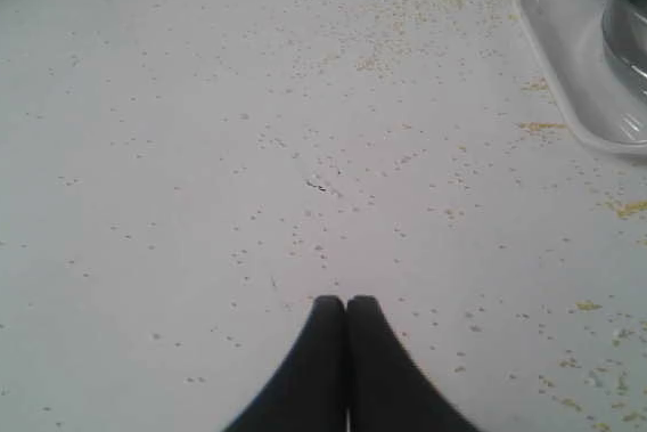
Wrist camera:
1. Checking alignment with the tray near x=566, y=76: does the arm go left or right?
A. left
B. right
B.
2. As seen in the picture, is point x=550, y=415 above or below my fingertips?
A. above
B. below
B.
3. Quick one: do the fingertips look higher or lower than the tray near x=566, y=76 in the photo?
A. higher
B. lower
B.
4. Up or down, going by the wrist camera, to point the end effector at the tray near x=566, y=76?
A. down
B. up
B.
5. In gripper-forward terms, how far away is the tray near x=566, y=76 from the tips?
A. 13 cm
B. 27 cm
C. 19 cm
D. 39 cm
B.
